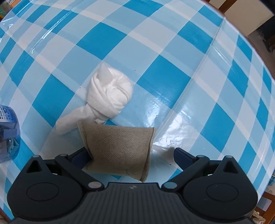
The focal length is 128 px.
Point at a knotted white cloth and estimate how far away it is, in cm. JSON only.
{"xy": [108, 96], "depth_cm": 12.1}
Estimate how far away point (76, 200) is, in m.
0.045
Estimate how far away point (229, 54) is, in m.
0.165
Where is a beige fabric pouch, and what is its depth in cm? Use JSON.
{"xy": [118, 150], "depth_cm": 12.4}
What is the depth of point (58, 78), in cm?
14.6
